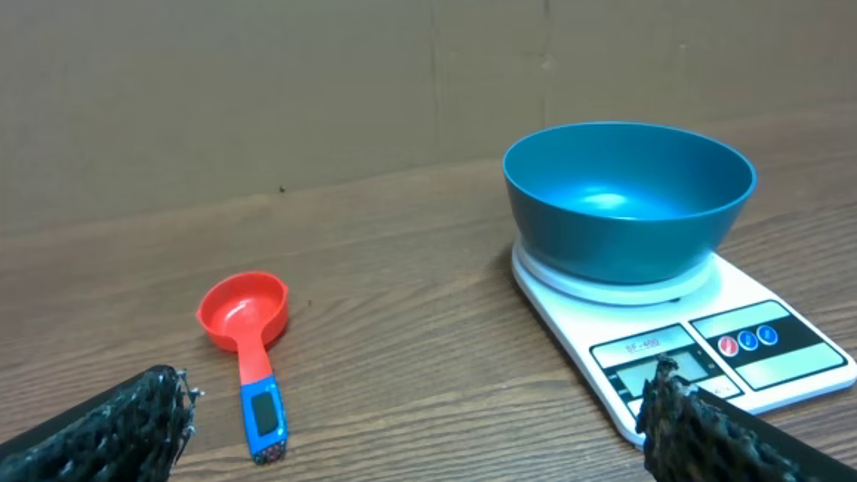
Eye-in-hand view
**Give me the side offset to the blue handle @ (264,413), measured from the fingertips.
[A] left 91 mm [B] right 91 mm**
A

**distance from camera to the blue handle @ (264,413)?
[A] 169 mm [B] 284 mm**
B

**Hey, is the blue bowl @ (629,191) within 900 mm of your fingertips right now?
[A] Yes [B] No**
A

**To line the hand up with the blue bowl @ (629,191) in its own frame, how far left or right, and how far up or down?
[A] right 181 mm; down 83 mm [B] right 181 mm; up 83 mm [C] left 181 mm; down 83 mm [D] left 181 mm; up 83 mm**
A

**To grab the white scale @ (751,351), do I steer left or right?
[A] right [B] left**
A

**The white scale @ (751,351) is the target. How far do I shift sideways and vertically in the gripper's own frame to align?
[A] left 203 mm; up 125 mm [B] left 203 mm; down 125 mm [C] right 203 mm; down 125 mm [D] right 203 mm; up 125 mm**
C

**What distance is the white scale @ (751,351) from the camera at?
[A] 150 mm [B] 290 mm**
B

